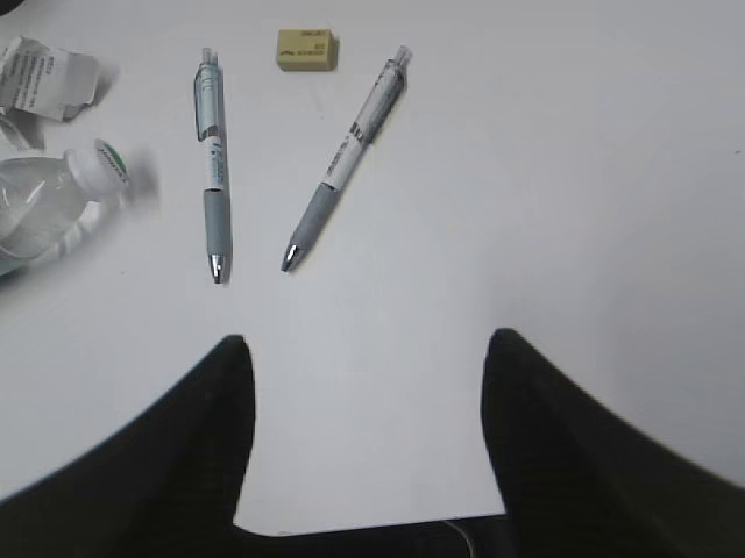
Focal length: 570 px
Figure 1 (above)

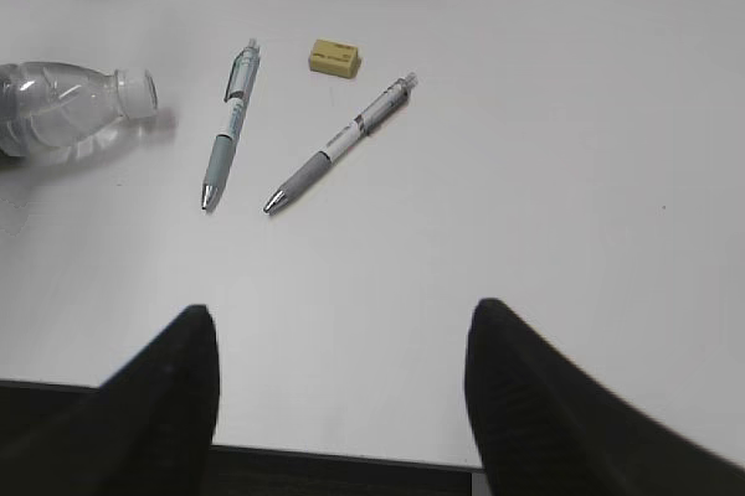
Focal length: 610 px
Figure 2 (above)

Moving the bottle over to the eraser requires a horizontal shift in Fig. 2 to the right.
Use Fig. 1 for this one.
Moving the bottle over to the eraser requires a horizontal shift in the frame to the right.
